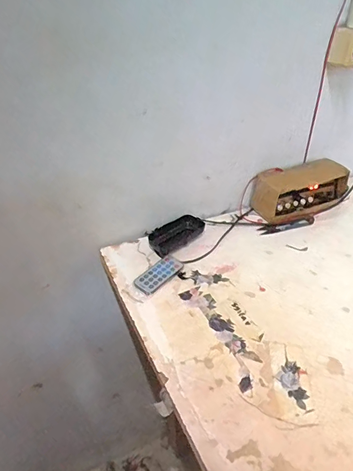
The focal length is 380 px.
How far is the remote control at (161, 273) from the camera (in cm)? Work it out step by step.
Edges: (139, 290), (176, 259)
Physical size across the line of sight ~ 7.9 cm
Size in pixels = sqrt((176 - 139)**2 + (290 - 259)**2) = 48 px
Distance from the camera = focal length * physical size / size in pixels = 380 * 7.9 / 48 = 62.5 cm
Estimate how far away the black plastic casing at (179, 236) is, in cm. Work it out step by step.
Edges: (150, 247), (203, 220)
Physical size across the line of sight ~ 10.9 cm
Size in pixels = sqrt((203 - 150)**2 + (247 - 220)**2) = 59 px
Distance from the camera = focal length * physical size / size in pixels = 380 * 10.9 / 59 = 70.2 cm
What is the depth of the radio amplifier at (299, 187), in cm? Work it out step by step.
Edges: (249, 201), (348, 181)
Physical size across the line of sight ~ 20.1 cm
Size in pixels = sqrt((348 - 249)**2 + (201 - 181)**2) = 101 px
Distance from the camera = focal length * physical size / size in pixels = 380 * 20.1 / 101 = 75.6 cm
